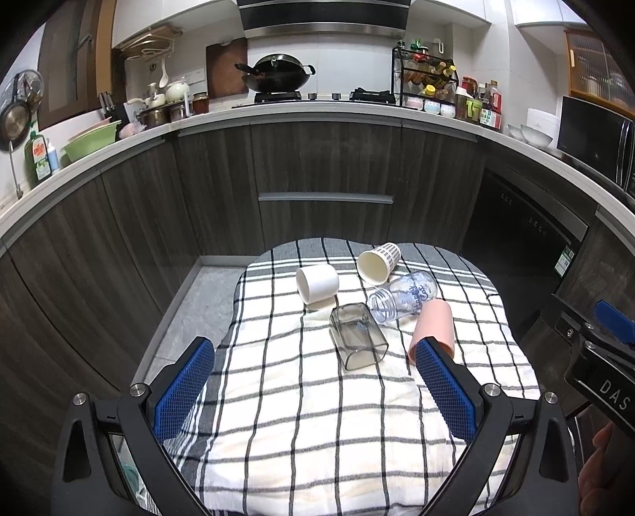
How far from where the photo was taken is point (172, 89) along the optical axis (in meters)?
0.97

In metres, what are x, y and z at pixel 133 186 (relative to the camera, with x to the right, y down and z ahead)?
(-0.663, -0.303, 0.673)

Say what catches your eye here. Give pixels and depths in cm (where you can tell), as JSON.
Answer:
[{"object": "smoky square glass", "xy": [358, 335]}, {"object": "patterned paper cup", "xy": [376, 264], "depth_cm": 48.2}, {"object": "clear printed glass", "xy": [402, 295]}, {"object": "white cup", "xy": [317, 282], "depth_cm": 42.9}, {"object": "pink cup", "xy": [431, 330]}, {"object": "checked cloth", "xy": [301, 417], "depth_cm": 29.4}]

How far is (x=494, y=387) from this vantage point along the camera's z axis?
0.06 metres

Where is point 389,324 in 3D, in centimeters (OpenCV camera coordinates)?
(13.7, 10.1, 42.3)

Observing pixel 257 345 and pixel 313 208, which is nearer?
pixel 257 345

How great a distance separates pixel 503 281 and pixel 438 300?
62.5 centimetres

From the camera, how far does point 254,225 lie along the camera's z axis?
3.727 feet

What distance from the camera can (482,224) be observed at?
88.1 cm

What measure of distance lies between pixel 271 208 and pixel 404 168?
611mm

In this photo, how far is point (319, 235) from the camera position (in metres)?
1.15

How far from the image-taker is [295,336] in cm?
40.3

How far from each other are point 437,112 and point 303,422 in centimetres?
137.4

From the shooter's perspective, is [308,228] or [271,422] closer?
[271,422]

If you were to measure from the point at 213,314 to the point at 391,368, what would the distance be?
3.093 feet

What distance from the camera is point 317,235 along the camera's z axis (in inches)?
45.34

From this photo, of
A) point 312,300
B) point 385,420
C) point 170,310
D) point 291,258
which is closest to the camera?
point 385,420

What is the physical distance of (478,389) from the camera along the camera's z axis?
0.06m
